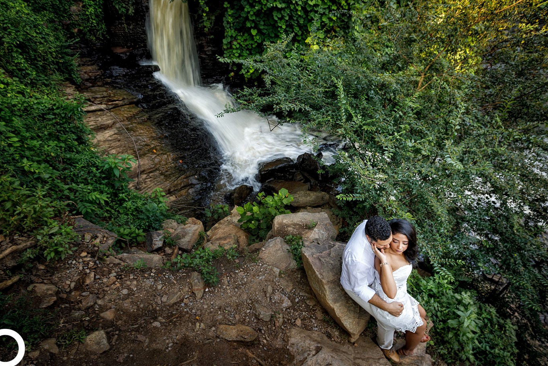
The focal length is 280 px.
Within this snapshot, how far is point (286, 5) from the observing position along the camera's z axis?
7097 millimetres

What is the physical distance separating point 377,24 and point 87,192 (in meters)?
5.99

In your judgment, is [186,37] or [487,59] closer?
[487,59]

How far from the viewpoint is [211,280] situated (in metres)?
3.50

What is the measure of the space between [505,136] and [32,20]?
907cm

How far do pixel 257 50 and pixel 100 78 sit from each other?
4.23m

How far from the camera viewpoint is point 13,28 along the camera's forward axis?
534cm

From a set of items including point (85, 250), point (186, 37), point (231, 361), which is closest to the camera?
point (231, 361)

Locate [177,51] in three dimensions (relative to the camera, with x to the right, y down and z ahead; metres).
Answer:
(-3.16, -4.29, 9.11)

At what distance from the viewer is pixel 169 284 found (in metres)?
3.48

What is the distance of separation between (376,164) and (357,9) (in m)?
4.67

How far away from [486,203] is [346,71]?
2841 millimetres

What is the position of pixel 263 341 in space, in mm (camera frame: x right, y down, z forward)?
(-121, 1705, 3002)

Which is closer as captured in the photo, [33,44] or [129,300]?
[129,300]

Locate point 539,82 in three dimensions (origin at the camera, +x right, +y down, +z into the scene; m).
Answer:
(4.05, -1.53, 4.36)

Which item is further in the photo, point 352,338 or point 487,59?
point 487,59

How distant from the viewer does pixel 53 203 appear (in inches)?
143

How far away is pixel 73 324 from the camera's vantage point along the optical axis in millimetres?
2800

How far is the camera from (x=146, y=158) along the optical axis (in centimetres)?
608

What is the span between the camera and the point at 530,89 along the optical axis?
14.6 ft

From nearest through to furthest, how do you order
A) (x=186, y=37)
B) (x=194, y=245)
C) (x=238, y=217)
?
(x=194, y=245)
(x=238, y=217)
(x=186, y=37)

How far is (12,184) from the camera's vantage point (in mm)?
3472

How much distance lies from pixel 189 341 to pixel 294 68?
4430 millimetres
